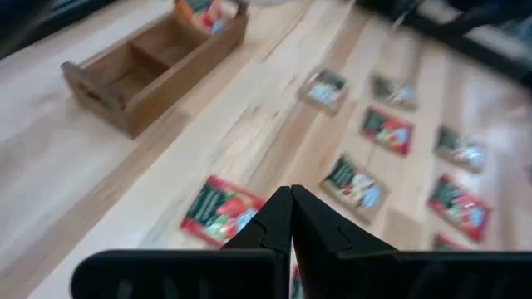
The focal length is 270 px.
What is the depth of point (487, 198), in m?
0.38
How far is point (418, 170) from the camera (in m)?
0.37
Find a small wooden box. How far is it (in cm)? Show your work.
Position in the image: (130, 82)
Edges: (147, 25), (180, 96)
Span in the image = √((180 − 147)² + (96 − 25)²) = 78 px
Actual span ≈ 9.4 cm
Depth = focal length × actual span ÷ span in the image = 270 × 9.4 ÷ 78 = 32.5 cm
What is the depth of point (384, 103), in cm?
43.1
